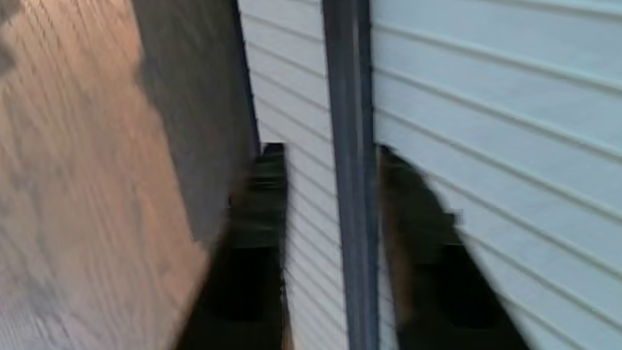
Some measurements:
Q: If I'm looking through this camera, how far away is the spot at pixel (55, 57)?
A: ~42.1 centimeters
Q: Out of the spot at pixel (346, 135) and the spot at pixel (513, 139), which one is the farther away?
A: The spot at pixel (346, 135)
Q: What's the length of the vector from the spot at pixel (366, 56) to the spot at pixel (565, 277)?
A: ~12.8 centimeters
